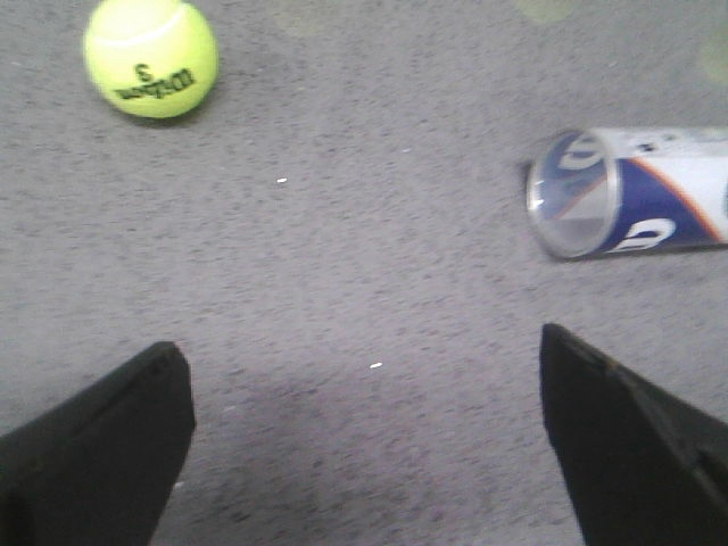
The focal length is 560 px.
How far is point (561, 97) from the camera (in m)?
0.425
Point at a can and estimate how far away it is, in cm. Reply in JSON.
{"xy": [610, 190], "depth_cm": 30.5}
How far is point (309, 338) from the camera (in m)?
0.289
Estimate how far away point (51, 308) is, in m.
0.266
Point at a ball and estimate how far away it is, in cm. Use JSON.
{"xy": [150, 50], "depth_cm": 28.2}
